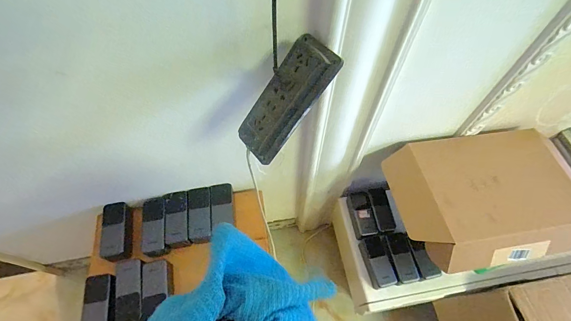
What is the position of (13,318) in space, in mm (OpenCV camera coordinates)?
(-988, 576, 1130)

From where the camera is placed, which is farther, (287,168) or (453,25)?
(287,168)

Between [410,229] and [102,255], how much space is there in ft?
2.356

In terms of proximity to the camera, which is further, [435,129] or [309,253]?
[309,253]

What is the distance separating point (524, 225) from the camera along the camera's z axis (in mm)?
669

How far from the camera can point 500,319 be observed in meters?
0.786

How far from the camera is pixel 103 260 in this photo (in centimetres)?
74.0

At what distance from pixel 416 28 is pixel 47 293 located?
4.736ft

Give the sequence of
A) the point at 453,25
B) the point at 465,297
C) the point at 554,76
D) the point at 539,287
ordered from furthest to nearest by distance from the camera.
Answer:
1. the point at 465,297
2. the point at 539,287
3. the point at 554,76
4. the point at 453,25

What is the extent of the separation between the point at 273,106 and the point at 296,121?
0.039 m

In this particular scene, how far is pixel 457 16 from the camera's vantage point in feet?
1.874

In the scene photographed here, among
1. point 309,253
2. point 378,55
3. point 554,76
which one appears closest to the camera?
point 378,55

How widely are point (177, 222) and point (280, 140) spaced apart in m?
0.434

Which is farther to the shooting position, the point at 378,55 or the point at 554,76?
the point at 554,76

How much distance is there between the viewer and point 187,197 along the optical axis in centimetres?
78.3

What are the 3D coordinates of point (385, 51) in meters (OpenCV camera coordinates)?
(0.153, -0.168, 0.476)

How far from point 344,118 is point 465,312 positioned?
66.6 centimetres

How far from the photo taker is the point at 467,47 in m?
0.600

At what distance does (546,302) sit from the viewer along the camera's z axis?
76.4cm

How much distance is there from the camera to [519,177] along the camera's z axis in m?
0.709

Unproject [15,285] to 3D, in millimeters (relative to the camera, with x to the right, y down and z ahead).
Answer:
(-1011, 469, 1163)

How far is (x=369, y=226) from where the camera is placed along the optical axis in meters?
0.884
